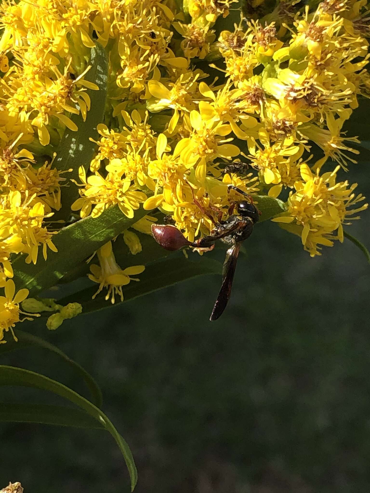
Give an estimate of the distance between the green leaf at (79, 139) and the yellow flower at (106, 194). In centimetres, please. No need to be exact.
about 1 cm

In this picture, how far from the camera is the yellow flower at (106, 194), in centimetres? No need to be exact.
about 10 cm

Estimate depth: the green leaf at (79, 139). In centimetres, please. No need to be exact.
about 11 cm

